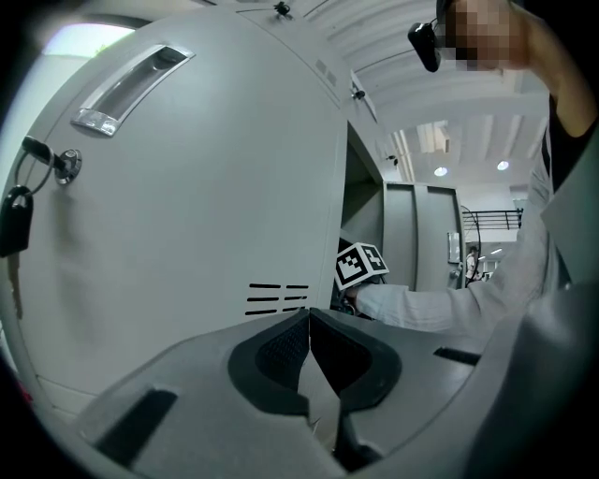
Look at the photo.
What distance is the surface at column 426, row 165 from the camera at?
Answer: The surface at column 426, row 165 has a depth from the camera of 343.9 cm.
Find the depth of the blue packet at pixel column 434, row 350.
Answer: I can't see the blue packet here.
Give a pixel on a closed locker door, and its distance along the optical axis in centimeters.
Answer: column 187, row 215, 7.0 cm
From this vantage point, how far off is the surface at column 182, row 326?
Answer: In camera coordinates, the surface at column 182, row 326 has a depth of 6.4 cm.
